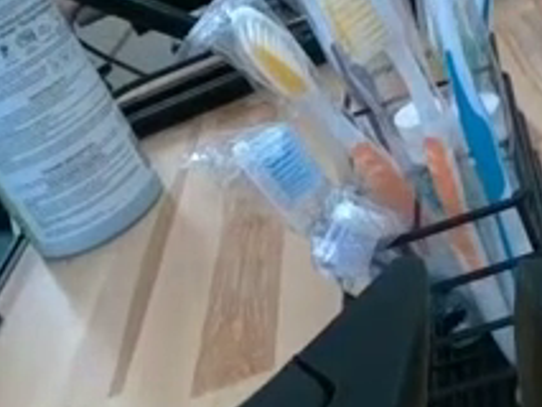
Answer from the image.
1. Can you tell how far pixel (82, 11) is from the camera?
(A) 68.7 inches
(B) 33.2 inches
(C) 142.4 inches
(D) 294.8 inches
B
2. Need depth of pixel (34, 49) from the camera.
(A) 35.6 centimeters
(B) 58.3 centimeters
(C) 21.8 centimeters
B
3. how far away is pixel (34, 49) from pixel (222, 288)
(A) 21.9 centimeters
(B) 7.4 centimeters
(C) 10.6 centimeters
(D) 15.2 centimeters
A
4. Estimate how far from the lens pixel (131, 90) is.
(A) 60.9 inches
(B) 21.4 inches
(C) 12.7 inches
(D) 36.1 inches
D
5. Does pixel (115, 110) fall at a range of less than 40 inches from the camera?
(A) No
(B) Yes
B
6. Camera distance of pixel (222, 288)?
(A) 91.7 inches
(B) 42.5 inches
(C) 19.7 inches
C
